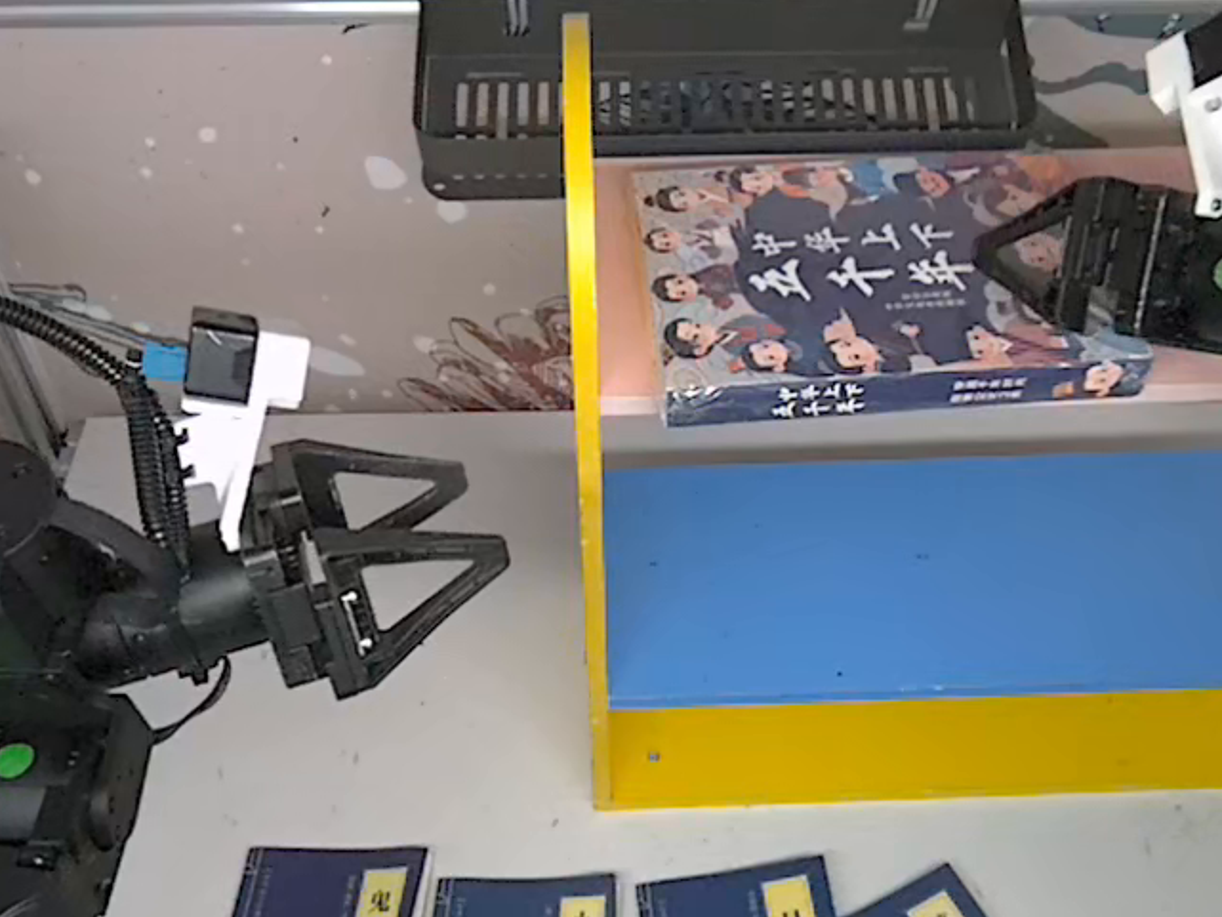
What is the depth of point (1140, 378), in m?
0.67
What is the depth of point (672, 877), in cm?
94.5
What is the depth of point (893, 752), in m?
1.00
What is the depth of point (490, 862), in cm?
96.4
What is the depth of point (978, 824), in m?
0.98
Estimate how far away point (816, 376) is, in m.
0.65
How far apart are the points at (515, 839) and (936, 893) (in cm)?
29.0
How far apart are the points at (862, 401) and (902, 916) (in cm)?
41.8
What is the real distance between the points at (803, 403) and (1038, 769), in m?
0.45
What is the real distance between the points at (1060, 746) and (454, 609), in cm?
58.9
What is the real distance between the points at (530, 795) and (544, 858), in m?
0.05
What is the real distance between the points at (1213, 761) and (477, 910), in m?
0.53
